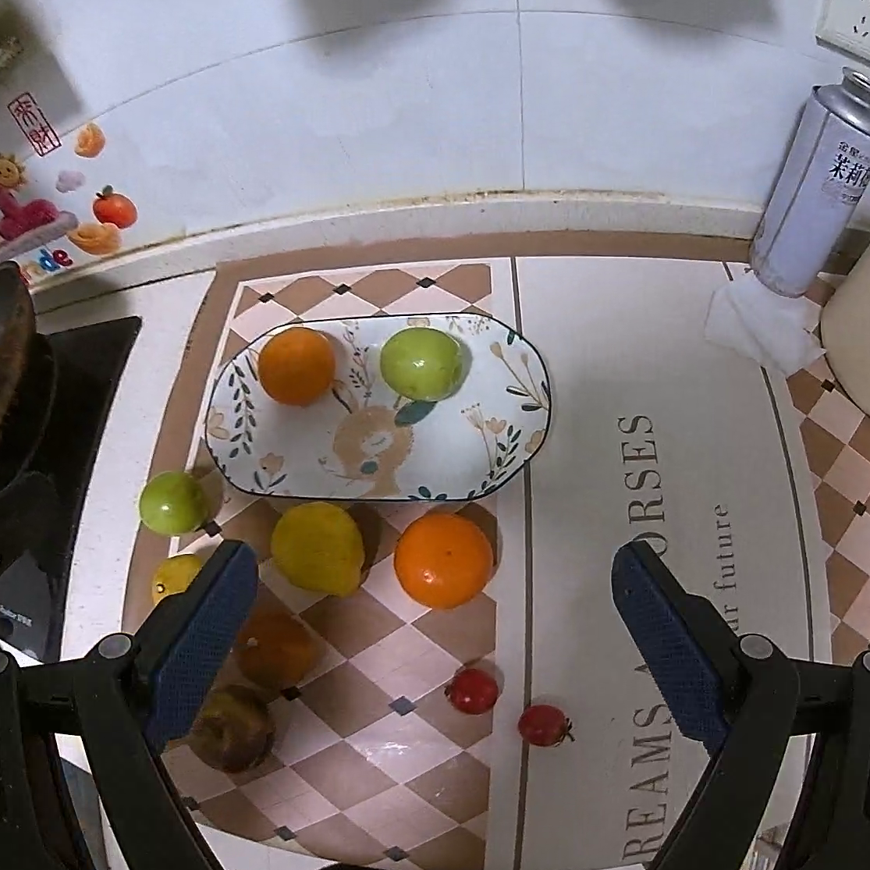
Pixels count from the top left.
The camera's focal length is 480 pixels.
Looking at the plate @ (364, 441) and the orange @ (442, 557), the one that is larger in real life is the plate.
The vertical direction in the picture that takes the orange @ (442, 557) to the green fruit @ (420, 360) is up.
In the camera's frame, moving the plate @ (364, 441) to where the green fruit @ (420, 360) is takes 43 millimetres right, 58 millimetres up and 29 millimetres back.
